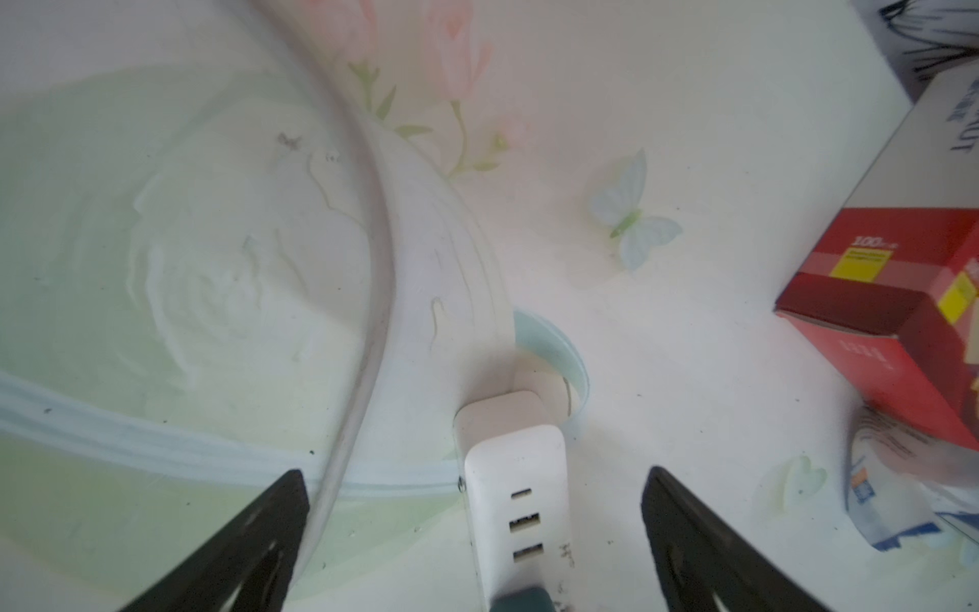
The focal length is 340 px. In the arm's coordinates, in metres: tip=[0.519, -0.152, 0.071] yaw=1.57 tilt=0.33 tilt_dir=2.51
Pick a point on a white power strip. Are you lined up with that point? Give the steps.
White power strip: at (508, 438)
Spot straight below the gripper: (454, 398)
Error right in the picture ≈ 0.017 m
Error up in the picture ≈ -0.006 m
Picture right, in the arm's axes = (cos(yaw), sin(yaw)) = (cos(1.57), sin(1.57)) = (0.001, 1.000)
Picture up, in the arm's axes = (-sin(yaw), cos(yaw)) = (-1.000, 0.001)
Move = error right × picture right + error up × picture up = 0.017 × (0.001, 1.000) + (-0.006) × (-1.000, 0.001) = (0.006, 0.017) m
Goal = tip + move = (0.519, -0.152) + (0.006, 0.017) = (0.525, -0.135) m
Length of the move = √(0.006² + 0.017²) = 0.018 m
Lined up (within 0.02 m)? 0.018 < 0.02, so yes
